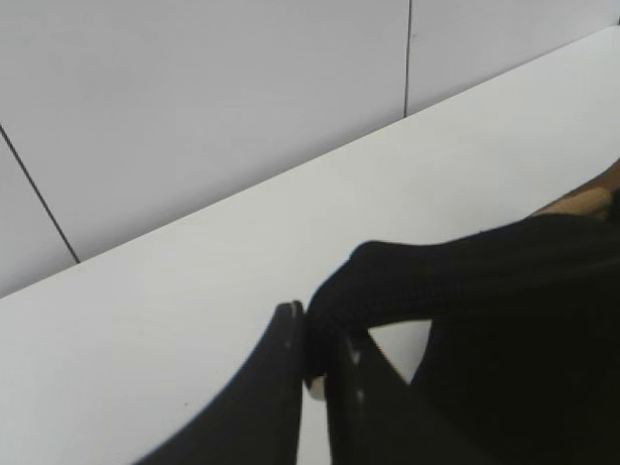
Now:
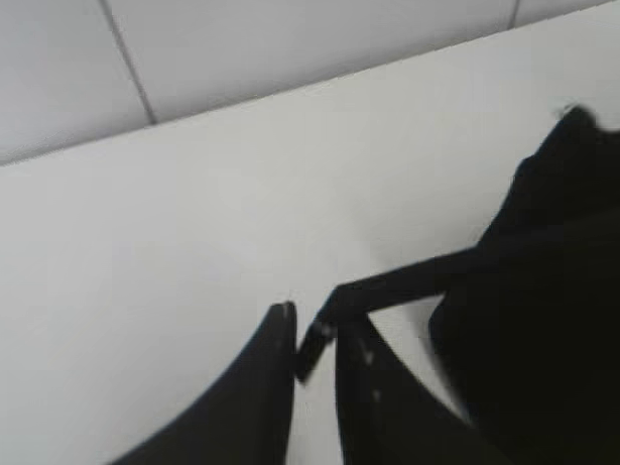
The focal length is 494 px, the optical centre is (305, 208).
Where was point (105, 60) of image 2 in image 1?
[24, 213]
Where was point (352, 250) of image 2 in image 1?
hidden
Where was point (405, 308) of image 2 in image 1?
hidden
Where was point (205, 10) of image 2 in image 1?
[118, 153]
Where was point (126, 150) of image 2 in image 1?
[53, 296]
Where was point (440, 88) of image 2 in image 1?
[349, 186]
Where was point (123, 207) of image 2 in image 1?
[53, 356]
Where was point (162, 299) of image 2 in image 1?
[100, 449]
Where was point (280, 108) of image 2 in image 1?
[205, 227]
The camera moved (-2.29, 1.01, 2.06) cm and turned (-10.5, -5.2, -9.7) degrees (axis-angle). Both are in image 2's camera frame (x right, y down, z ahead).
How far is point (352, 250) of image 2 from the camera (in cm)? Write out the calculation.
Same point in image 1: hidden, so can't triangulate
Depth by eye ~ 32.9 cm
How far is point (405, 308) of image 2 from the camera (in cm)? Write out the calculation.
Same point in image 1: hidden, so can't triangulate
Depth by eye ~ 30.2 cm
